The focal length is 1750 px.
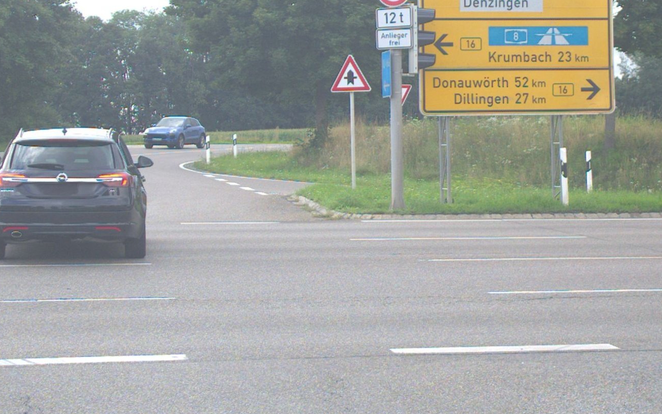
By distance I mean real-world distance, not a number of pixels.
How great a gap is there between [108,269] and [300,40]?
1605 inches

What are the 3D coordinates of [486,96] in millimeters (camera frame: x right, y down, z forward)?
(2636, -1852, 29729)

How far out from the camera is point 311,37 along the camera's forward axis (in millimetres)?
58497

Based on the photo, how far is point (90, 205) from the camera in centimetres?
1851

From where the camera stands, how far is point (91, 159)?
60.6 feet

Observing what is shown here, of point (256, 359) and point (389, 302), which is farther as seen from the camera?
point (389, 302)

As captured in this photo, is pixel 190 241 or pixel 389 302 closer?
pixel 389 302

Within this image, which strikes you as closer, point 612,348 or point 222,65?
point 612,348

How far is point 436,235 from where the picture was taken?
23.1 meters

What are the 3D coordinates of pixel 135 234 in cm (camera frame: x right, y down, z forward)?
(-210, 30, 1881)

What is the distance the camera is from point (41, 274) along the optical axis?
1793cm

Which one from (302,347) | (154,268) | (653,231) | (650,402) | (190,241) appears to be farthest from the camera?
(653,231)

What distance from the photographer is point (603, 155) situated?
4184cm

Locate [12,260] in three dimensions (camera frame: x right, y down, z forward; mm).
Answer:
(-3442, 569, 18949)

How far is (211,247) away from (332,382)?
33.9ft

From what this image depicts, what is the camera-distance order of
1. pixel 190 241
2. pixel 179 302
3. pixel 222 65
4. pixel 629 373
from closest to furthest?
pixel 629 373
pixel 179 302
pixel 190 241
pixel 222 65

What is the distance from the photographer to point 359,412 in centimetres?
968

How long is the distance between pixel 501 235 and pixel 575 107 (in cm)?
733

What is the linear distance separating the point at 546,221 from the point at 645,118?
27.9 metres

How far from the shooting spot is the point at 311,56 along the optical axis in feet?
192

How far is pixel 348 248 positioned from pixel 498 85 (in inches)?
386

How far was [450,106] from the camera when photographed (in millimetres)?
29668

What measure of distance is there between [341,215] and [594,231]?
513cm
